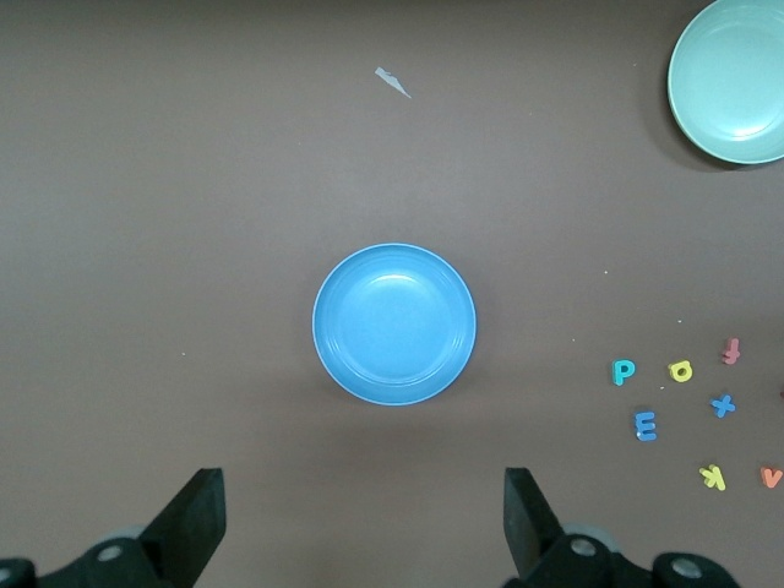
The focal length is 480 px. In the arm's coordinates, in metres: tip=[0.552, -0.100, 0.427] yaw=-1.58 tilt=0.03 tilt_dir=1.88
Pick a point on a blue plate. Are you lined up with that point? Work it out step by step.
Blue plate: at (393, 311)
Where the gripper would land: (396, 316)
Gap right in the image ≈ -0.004 m
Gap up in the image ≈ 0.005 m
Image right, in the arm's axes = (cos(yaw), sin(yaw)) = (cos(-1.58), sin(-1.58)) = (-0.009, -1.000)
Image up, in the arm's axes = (-sin(yaw), cos(yaw)) = (1.000, -0.009)
Move = gap right · image right + gap up · image up = -0.004 · (-0.009, -1.000) + 0.005 · (1.000, -0.009) = (0.005, 0.004) m
New position = tip + move = (0.552, -0.100) + (0.005, 0.004) = (0.557, -0.096) m
Distance to move = √(0.005² + 0.004²) = 0.006 m
Lined up (within 0.02 m)? 0.006 < 0.02, so yes
